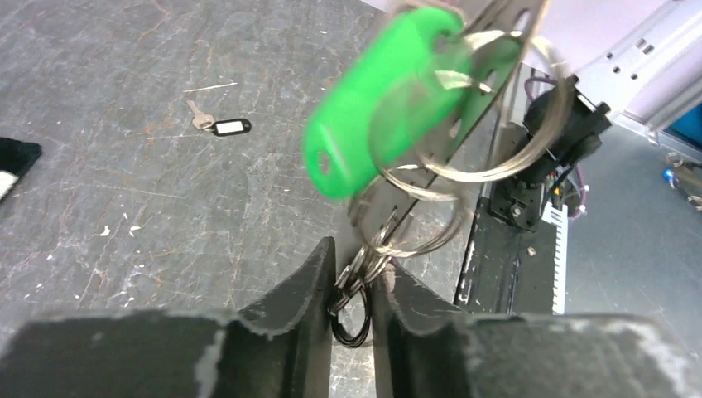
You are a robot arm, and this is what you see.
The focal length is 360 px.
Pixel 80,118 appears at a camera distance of 404 mm.
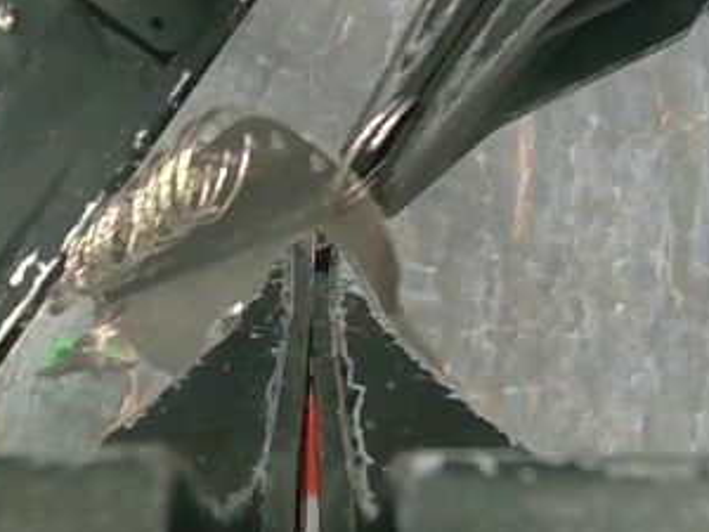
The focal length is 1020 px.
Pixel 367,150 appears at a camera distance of 168 mm.
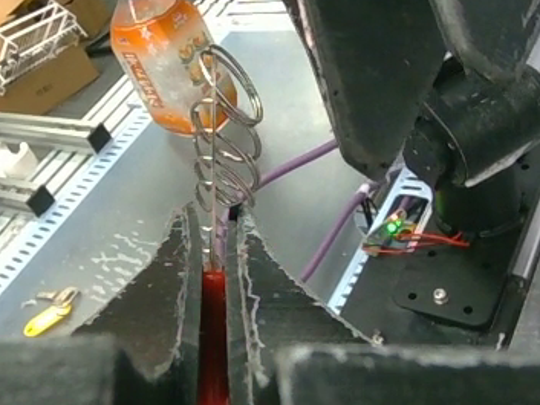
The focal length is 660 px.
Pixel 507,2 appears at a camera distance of 135 mm.
